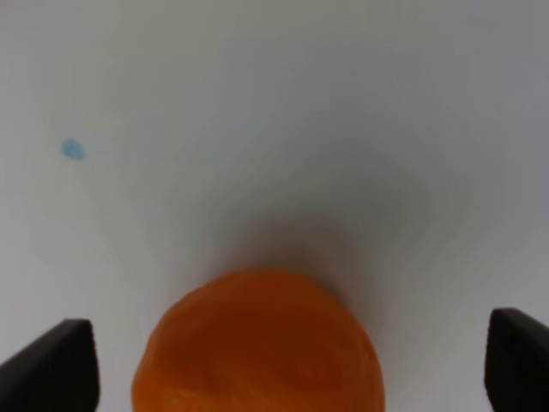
camera to the spot at pixel [176, 305] distance pls
I need it in mm.
156 mm

What's the range from the camera to the spot at pixel [122, 61] in mm?
164 mm

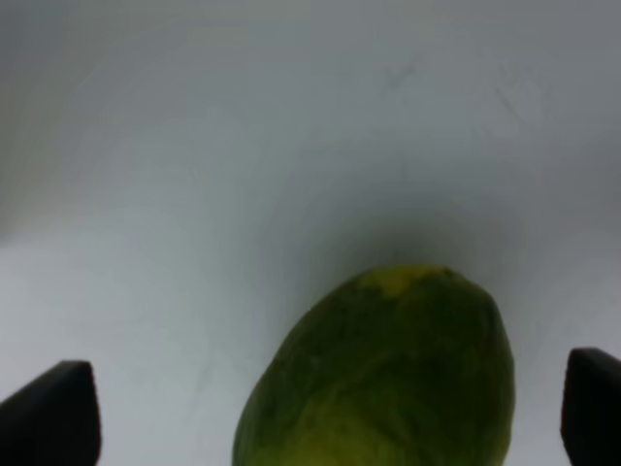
camera to the spot at pixel [565, 341] distance pls
I need it in mm.
169 mm

What's the range from the camera to the spot at pixel [48, 83] in mm?
176 mm

